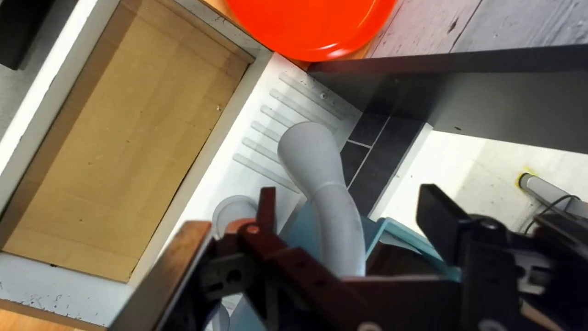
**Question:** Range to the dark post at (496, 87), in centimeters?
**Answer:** 16.4 cm

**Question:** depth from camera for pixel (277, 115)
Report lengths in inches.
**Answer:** 13.5 in

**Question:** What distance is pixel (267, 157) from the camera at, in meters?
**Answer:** 0.351 m

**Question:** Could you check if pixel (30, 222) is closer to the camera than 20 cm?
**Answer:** nope

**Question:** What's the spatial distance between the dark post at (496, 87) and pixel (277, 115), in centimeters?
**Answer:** 21.3 cm

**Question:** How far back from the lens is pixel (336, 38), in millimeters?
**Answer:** 334 mm

